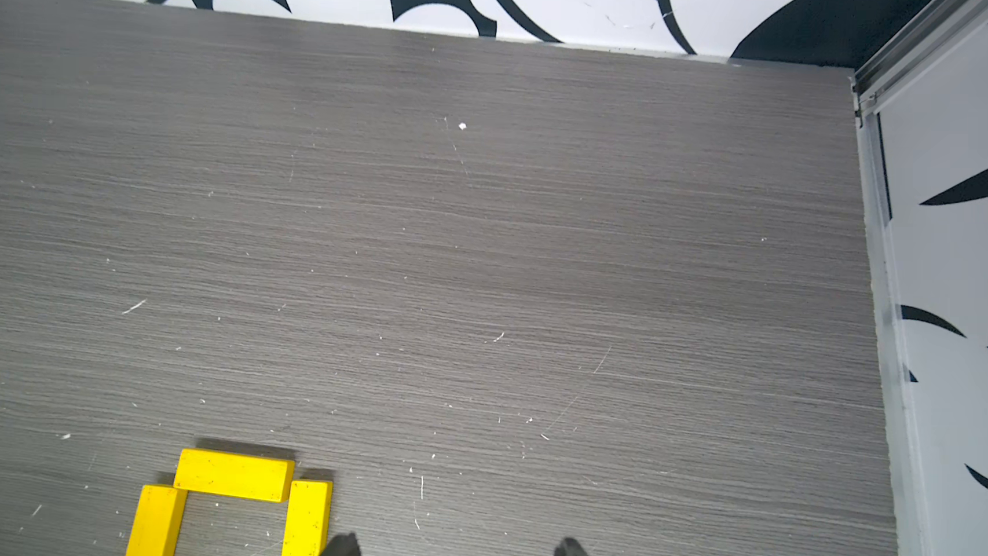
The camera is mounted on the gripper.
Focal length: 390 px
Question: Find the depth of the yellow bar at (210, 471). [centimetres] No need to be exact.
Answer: The yellow bar at (210, 471) sits about 32 centimetres away.

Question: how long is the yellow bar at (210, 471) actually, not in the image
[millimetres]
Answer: Approximately 95 millimetres.

